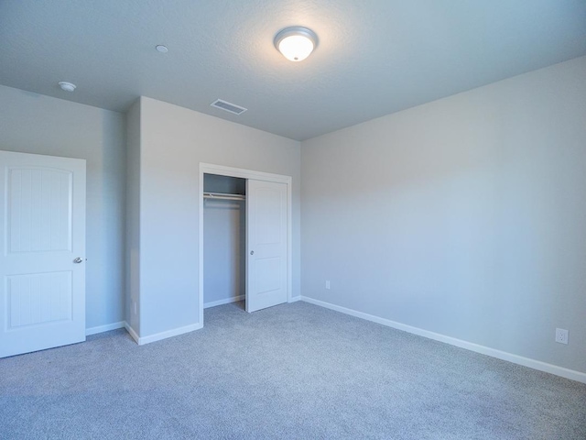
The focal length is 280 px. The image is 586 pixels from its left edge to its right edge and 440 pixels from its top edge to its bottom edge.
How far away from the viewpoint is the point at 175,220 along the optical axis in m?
3.39

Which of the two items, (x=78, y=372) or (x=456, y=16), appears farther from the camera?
(x=78, y=372)

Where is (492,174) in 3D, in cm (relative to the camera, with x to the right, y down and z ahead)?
(201, -46, 284)

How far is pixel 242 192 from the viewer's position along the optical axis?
5.02 metres

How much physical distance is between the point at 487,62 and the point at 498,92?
0.47 meters

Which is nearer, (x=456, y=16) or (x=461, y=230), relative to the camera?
(x=456, y=16)

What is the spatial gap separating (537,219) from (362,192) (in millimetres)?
1934

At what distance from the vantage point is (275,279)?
4.55 meters

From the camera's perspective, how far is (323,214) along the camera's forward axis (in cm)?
454

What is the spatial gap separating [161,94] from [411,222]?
326 cm

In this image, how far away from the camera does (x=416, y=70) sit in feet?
8.54

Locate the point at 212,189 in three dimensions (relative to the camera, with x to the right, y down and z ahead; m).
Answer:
(-1.33, -0.51, 4.66)

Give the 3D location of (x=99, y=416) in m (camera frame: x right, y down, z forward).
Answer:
(-1.35, 1.37, 1.96)

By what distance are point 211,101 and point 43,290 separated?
8.96ft

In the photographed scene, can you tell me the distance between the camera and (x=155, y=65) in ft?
8.32

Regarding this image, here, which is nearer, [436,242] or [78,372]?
[78,372]

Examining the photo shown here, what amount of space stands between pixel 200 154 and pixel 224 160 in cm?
35

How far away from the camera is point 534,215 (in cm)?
259

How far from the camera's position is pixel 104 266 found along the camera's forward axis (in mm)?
3496

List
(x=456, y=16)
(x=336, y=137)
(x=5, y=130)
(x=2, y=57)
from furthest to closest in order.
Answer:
(x=336, y=137)
(x=5, y=130)
(x=2, y=57)
(x=456, y=16)

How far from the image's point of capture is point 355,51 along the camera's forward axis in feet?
7.63

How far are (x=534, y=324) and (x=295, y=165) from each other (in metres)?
3.69

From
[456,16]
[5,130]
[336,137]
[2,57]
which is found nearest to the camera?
[456,16]
